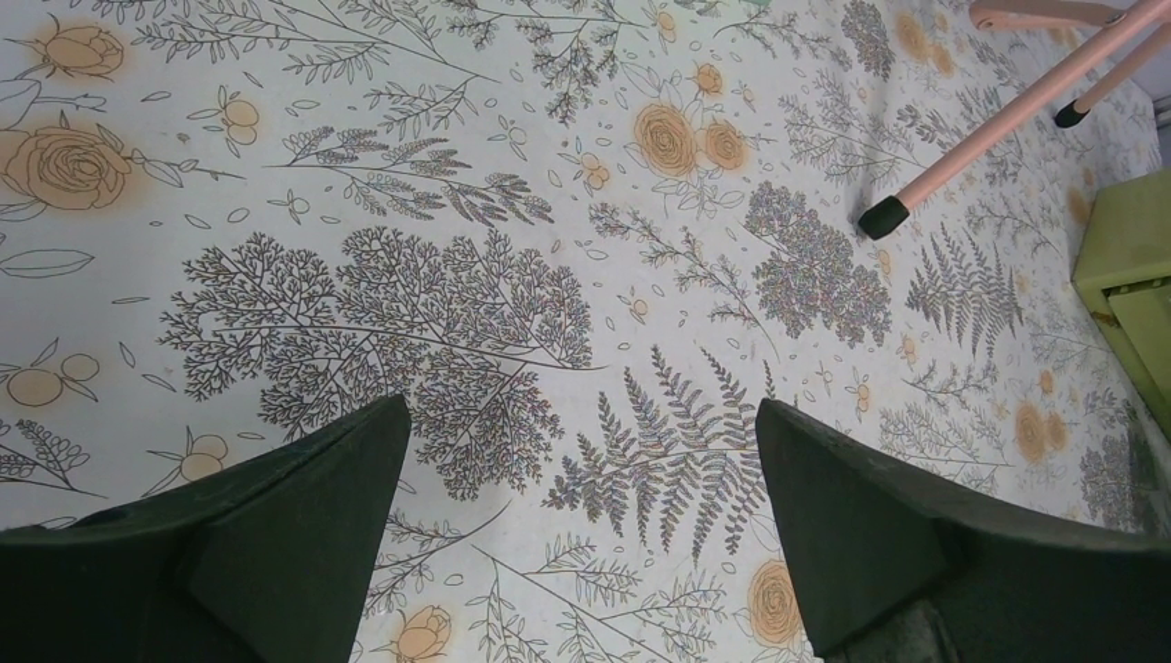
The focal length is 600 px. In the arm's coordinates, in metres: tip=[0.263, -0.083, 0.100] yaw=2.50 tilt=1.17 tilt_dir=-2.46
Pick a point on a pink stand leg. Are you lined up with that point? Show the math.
Pink stand leg: at (888, 213)
Where the gripper would land if lowered straight down: (461, 434)
Error right in the picture ≈ 0.253 m
Error up in the picture ≈ 0.141 m
Picture right, in the arm's axes = (cos(yaw), sin(yaw)) = (cos(2.50), sin(2.50)) = (-0.801, 0.598)
Picture up, in the arm's axes = (-sin(yaw), cos(yaw)) = (-0.598, -0.801)
Move = error right × picture right + error up × picture up = 0.253 × (-0.801, 0.598) + 0.141 × (-0.598, -0.801) = (-0.287, 0.038) m
Goal = tip + move = (0.263, -0.083) + (-0.287, 0.038) = (-0.024, -0.045) m
Distance to move = √((-0.287)² + 0.038²) = 0.290 m
Lined up (within 0.02 m)? 0.290 ≥ 0.02, so no
